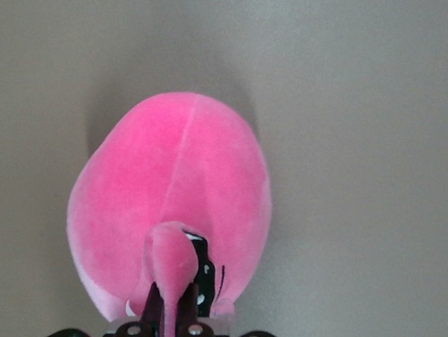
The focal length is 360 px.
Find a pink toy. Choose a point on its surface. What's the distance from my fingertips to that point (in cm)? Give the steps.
Where the fingertips would meet: at (173, 319), depth: about 16.4 cm
Pink toy: at (178, 174), depth: about 20.7 cm
Ahead = object depth - fingertip depth = 20.7 - 16.4 = 4.3 cm
Right of the fingertips: about 0.0 cm
Down from the fingertips: about -6.9 cm
Total distance = sqrt(ahead^2 + right^2 + down^2) = sqrt(4.3^2 + 0.0^2 + (-6.9)^2) = 8.1 cm
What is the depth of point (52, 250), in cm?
37.2
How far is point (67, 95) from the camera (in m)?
0.33
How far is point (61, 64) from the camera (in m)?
0.32
